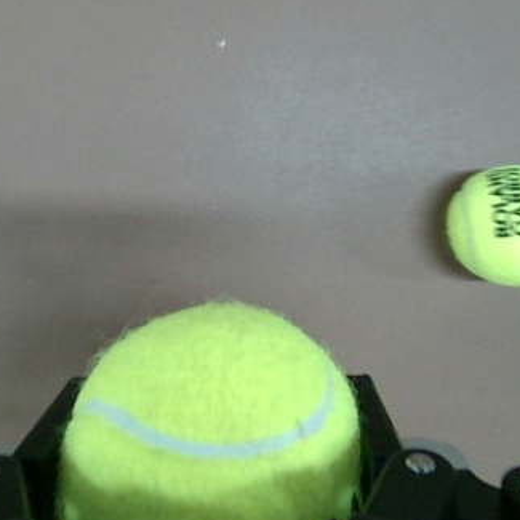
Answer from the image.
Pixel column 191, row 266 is 0.0 centimetres above the floor.
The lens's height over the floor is 36.4 centimetres.
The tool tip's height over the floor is 20.0 centimetres.
